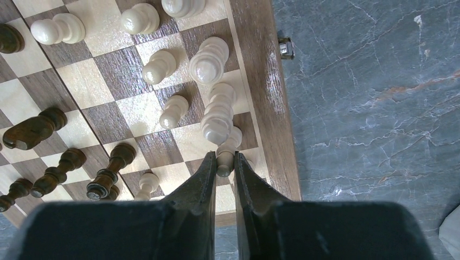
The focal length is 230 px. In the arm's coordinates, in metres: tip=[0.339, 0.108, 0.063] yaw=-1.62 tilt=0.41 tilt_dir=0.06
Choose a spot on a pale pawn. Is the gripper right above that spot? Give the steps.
Pale pawn: pixel (63, 29)
Going straight down, the gripper lands at: (227, 137)
Gap right in the image ≈ -0.088 m
Gap up in the image ≈ 0.077 m
Image right, in the arm's axes = (cos(yaw), sin(yaw)) = (cos(-1.62), sin(-1.62)) = (-0.049, -0.999)
Image up, in the arm's axes = (-sin(yaw), cos(yaw)) = (0.999, -0.049)
Move = gap right * image right + gap up * image up = -0.088 * (-0.049, -0.999) + 0.077 * (0.999, -0.049) = (0.081, 0.084) m
Goal = tip + move = (0.339, 0.108) + (0.081, 0.084) = (0.420, 0.192) m
Distance to move = sqrt(0.081^2 + 0.084^2) = 0.117 m
Lined up (within 0.02 m)? 0.117 >= 0.02, so no
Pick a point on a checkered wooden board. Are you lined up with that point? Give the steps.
Checkered wooden board: pixel (80, 78)
Going straight down, the gripper lands at: (227, 137)
Gap right in the image ≈ -0.098 m
Gap up in the image ≈ 0.045 m
Image right, in the arm's axes = (cos(yaw), sin(yaw)) = (cos(-1.62), sin(-1.62)) = (-0.049, -0.999)
Image up, in the arm's axes = (-sin(yaw), cos(yaw)) = (0.999, -0.049)
Move = gap right * image right + gap up * image up = -0.098 * (-0.049, -0.999) + 0.045 * (0.999, -0.049) = (0.050, 0.096) m
Goal = tip + move = (0.339, 0.108) + (0.050, 0.096) = (0.389, 0.204) m
Distance to move = sqrt(0.050^2 + 0.096^2) = 0.108 m
Lined up (within 0.02 m)? 0.108 >= 0.02, so no
